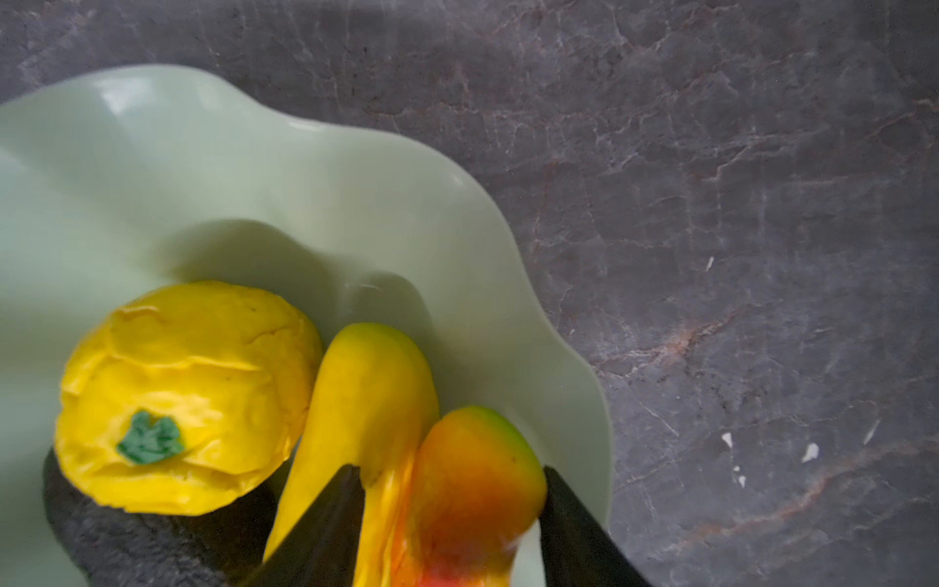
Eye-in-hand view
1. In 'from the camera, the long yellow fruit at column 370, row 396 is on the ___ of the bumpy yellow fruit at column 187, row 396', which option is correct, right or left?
Right
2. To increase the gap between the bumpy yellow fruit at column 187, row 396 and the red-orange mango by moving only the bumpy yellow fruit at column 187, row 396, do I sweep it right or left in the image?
Left
